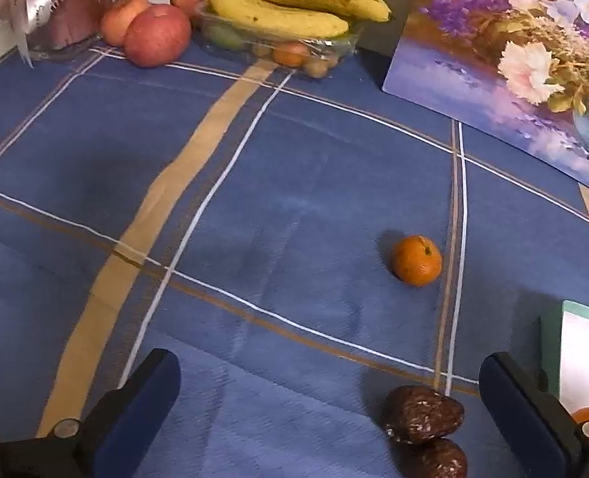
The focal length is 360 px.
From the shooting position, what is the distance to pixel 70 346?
190 millimetres

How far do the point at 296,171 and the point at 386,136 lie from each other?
107mm

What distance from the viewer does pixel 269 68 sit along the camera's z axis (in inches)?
14.57

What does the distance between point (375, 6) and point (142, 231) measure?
31.4 centimetres

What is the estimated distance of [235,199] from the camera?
265mm

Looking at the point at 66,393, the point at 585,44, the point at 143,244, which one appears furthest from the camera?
the point at 585,44

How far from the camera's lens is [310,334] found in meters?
0.220

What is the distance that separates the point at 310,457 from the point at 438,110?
369 millimetres

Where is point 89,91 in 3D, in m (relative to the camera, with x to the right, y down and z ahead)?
(-0.222, -0.157, 0.319)

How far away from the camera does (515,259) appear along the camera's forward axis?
0.273 meters

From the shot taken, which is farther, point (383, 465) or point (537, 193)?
point (537, 193)

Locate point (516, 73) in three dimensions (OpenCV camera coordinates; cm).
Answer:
(24.0, -18.5, 31.3)

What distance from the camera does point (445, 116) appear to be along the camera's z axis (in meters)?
0.374

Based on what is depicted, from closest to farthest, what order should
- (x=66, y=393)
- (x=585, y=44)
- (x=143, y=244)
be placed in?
(x=66, y=393) < (x=143, y=244) < (x=585, y=44)

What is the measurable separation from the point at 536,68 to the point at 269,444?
43.2cm

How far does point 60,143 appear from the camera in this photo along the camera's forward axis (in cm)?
27.5

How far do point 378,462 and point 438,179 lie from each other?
243 mm

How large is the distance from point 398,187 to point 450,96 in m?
0.158

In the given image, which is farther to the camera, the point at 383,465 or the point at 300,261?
the point at 300,261

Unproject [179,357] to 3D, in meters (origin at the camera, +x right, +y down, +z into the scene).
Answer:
(-0.069, 0.070, 0.200)

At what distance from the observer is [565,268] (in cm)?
27.5

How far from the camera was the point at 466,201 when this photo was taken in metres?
0.299
